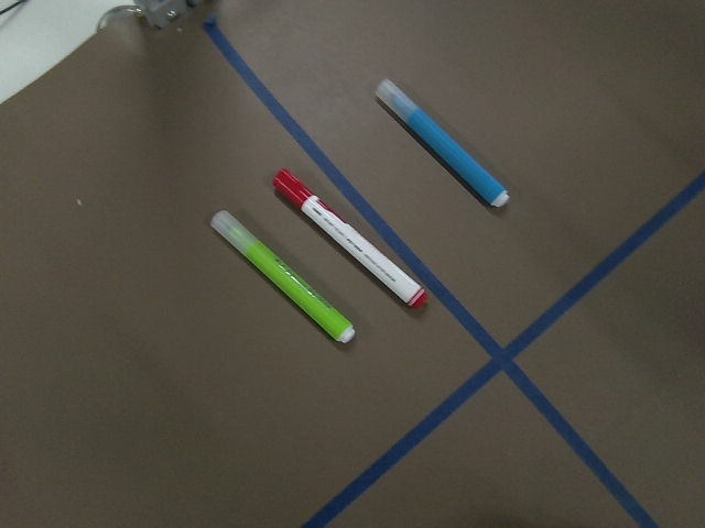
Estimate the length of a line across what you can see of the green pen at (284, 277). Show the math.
Actual size ≈ 13.6 cm
Opposite edges: (216, 215), (351, 338)
Size in pixels = √((351 − 216)² + (338 − 215)²) = 183 px
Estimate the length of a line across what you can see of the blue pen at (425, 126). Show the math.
Actual size ≈ 13.4 cm
Opposite edges: (380, 83), (505, 204)
Size in pixels = √((505 − 380)² + (204 − 83)²) = 174 px
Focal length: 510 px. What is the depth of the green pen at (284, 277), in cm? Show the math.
Depth = focal length × actual size / size in pixels = 510 × 13.6 / 183 = 37.9 cm
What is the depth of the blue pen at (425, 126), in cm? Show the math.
Depth = focal length × actual size / size in pixels = 510 × 13.4 / 174 = 39.3 cm
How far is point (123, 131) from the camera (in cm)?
39.8
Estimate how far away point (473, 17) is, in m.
0.421
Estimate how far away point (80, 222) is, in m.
0.383
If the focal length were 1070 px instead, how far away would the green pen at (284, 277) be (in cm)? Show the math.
Depth = focal length × actual size / size in pixels = 1070 × 13.6 / 183 = 79.5 cm
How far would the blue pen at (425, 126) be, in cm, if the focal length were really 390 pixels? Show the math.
Depth = focal length × actual size / size in pixels = 390 × 13.4 / 174 = 30.0 cm
